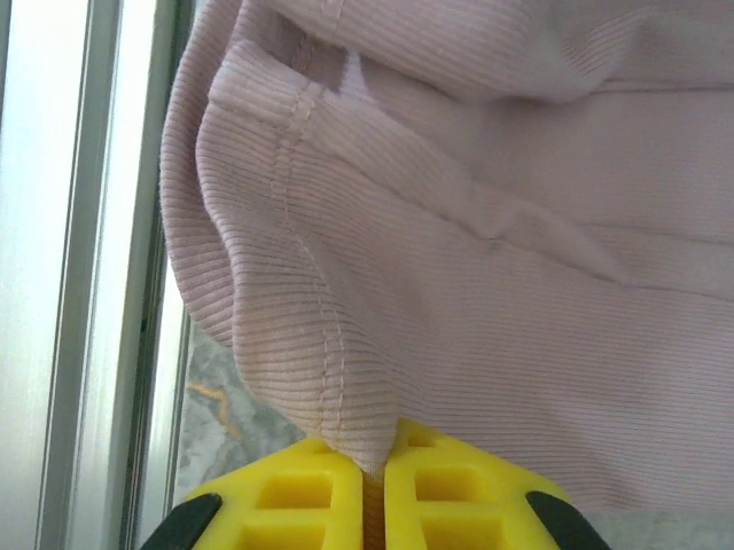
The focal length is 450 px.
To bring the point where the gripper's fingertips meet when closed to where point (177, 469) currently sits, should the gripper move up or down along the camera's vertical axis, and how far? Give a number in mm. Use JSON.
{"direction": "down", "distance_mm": 22}

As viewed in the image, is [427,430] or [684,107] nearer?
[427,430]

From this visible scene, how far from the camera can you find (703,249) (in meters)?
0.137

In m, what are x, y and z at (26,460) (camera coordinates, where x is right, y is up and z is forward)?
(-0.097, -0.053, 0.126)

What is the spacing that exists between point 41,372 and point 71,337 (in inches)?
0.52

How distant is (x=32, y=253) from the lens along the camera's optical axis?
12.5 cm

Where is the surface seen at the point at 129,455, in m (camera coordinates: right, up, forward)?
(-0.070, -0.053, 0.130)

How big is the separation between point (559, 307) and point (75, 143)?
14.9 centimetres

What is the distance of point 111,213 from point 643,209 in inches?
6.20

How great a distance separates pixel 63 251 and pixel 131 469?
2.61 inches

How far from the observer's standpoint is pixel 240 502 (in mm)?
62

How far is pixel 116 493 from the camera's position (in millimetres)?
130

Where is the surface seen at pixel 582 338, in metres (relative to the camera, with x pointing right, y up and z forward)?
(0.066, -0.019, 0.137)

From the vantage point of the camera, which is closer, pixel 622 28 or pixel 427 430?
pixel 427 430

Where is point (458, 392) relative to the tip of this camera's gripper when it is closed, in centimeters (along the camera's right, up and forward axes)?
(2.5, 0.2, 3.4)

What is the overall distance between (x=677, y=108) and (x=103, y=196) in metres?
0.173

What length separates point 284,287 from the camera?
76 mm

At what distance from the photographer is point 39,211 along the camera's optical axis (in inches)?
4.90

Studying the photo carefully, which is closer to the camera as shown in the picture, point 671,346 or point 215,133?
point 215,133

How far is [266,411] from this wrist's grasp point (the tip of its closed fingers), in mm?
51

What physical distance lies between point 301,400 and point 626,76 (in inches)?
5.28

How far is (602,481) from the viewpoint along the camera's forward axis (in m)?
0.134

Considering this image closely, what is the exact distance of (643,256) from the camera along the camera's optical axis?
137 millimetres

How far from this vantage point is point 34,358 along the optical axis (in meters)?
0.126

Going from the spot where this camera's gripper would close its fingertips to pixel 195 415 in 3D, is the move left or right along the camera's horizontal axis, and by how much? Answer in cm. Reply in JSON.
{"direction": "left", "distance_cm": 5.2}
